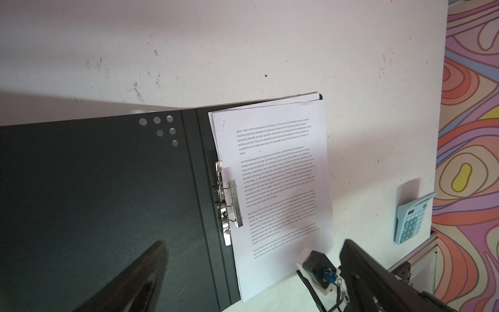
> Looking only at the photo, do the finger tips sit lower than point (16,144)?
yes
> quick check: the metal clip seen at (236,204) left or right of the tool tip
left
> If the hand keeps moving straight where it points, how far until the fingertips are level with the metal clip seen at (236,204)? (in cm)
13.6 centimeters
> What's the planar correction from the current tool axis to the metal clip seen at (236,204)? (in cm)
left by 1.8 centimeters; down by 8.9 centimeters
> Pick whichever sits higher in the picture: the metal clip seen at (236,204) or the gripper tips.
the metal clip seen at (236,204)
